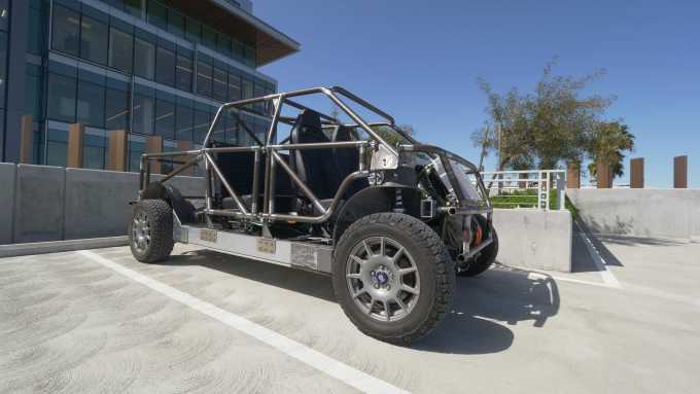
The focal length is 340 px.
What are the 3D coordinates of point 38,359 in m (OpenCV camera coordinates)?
(-1.83, 0.95, 2.03)

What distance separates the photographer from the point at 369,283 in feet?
8.32

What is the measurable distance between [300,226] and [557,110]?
28.3ft

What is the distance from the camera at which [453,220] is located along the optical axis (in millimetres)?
2963

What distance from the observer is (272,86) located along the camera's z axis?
32000 millimetres

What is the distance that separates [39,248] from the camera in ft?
16.8

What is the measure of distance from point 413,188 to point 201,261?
11.4 feet

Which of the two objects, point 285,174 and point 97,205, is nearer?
point 285,174

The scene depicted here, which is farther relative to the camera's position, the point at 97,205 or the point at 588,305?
the point at 97,205

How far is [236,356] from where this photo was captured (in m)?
2.13

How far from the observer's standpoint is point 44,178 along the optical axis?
589cm

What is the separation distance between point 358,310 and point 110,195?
6394 millimetres

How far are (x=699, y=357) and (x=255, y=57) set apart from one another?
3434cm

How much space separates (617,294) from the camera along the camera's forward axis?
3.98 m

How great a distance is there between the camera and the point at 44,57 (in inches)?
730

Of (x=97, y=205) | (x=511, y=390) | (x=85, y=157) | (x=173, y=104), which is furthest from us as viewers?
(x=173, y=104)

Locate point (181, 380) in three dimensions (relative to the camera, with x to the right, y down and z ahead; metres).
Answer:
(-0.91, 0.99, 1.86)

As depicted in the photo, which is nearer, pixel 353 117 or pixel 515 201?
pixel 353 117

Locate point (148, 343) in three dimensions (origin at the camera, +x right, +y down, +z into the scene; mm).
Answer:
(-1324, 962, 2270)

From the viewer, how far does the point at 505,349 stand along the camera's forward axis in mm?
2355

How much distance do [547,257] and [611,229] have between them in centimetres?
932

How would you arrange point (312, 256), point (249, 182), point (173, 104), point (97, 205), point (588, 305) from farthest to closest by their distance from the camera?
point (173, 104) > point (97, 205) > point (249, 182) > point (588, 305) > point (312, 256)

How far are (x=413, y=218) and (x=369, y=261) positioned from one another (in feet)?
1.49
